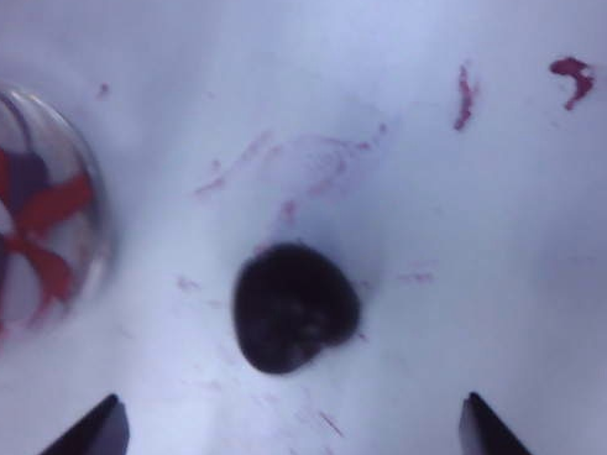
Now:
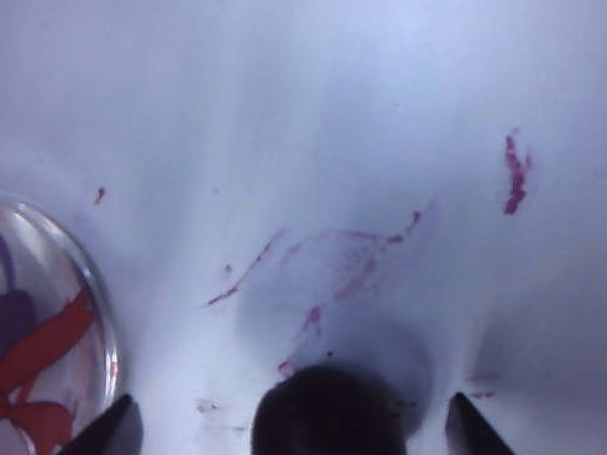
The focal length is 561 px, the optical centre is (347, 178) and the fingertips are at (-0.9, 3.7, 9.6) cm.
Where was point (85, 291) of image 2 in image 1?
[85, 176]
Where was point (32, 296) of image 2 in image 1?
[45, 162]
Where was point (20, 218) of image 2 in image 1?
[30, 102]
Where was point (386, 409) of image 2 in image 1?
[346, 279]
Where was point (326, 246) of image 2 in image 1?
[304, 149]
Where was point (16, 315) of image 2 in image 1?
[34, 172]
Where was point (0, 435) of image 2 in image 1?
[18, 265]
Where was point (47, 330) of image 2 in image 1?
[57, 193]
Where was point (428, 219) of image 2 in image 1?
[392, 131]
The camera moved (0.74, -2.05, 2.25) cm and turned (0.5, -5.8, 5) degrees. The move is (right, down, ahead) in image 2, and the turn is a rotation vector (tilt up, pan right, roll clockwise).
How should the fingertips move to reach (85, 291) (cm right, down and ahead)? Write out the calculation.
Same point in image 1: (85, 176)
Lens distortion: small
Corrected for the turn = (85, 176) rotated by (-0.5, 5.8, -5) degrees = (152, 200)
Parallax in y = 200 − 291 = -91 px
Pixels from centre = 200 − 178 = 22 px
Depth = (focal length × move down − pixels from centre × move ahead) / parallax = (561 × (-2.05) − 22 × 2.25) / (-91) = (-1150.05 − 49.5) / (-91) = -1199.55 / (-91) = 13.2 cm
Right of the camera = (x − centre x) × depth / focal length = (85 − 347) × 13.2 / 561 = -6.2 cm
Down from the camera = (y − centre y) × depth / focal length = (291 − 178) × 13.2 / 561 = 2.7 cm
Offset = (right, down, depth) − fingertips = (-6.2, 2.7, 13.2) − (-0.9, 3.7, 9.6) = (-5.3, -1.0, 3.6) cm
If I closed now, would that point be between the fingertips? no
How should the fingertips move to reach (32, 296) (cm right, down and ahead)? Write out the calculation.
Same point in image 1: (45, 162)
Lens distortion: small
Corrected for the turn = (45, 162) rotated by (-0.5, 5.8, -5) degrees = (115, 190)
Parallax in y = 190 − 296 = -106 px
Pixels from centre = 190 − 178 = 12 px
Depth = (focal length × move down − pixels from centre × move ahead) / parallax = (561 × (-2.05) − 12 × 2.25) / (-106) = (-1150.05 − 27) / (-106) = -1177.05 / (-106) = 11.1 cm
Right of the camera = (x − centre x) × depth / focal length = (32 − 347) × 11.1 / 561 = -6.2 cm
Down from the camera = (y − centre y) × depth / focal length = (296 − 178) × 11.1 / 561 = 2.3 cm
Offset = (right, down, depth) − fingertips = (-6.2, 2.3, 11.1) − (-0.9, 3.7, 9.6) = (-5.3, -1.4, 1.5) cm
If I closed now, would that point be between the fingertips? no
